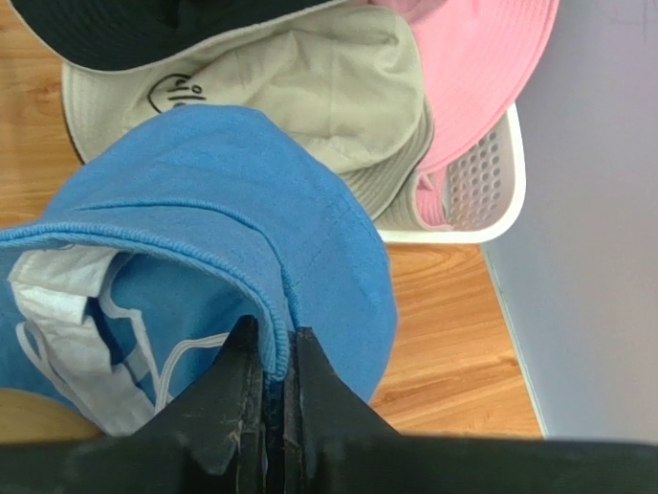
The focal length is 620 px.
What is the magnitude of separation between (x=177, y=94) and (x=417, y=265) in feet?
0.896

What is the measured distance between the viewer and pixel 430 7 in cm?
50.3

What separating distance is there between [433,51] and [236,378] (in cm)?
46.8

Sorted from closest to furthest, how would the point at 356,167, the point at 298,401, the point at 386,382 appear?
the point at 298,401 → the point at 356,167 → the point at 386,382

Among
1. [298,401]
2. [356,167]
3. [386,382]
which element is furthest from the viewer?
[386,382]

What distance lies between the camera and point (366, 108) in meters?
0.460

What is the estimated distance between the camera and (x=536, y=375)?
594 mm

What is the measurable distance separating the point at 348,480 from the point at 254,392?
0.068 meters

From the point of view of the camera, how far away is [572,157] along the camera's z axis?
56.1 cm

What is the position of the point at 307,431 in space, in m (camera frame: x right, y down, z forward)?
(-0.003, 0.025, 0.082)

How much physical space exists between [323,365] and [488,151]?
1.591 ft

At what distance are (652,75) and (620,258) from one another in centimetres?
14.6

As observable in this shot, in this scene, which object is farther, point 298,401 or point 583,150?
point 583,150

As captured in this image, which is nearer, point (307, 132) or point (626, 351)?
point (307, 132)

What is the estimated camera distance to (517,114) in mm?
605

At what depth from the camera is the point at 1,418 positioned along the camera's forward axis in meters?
0.199

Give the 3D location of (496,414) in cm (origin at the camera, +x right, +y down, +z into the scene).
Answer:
(15.0, 15.1, 56.3)

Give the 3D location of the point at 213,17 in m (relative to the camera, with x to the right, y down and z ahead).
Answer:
(-0.069, -0.136, 0.367)

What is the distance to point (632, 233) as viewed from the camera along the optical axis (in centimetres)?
52.2

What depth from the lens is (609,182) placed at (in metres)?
0.534

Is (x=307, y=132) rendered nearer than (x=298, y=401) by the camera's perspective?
No

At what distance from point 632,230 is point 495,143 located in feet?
0.435

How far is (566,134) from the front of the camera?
565 millimetres
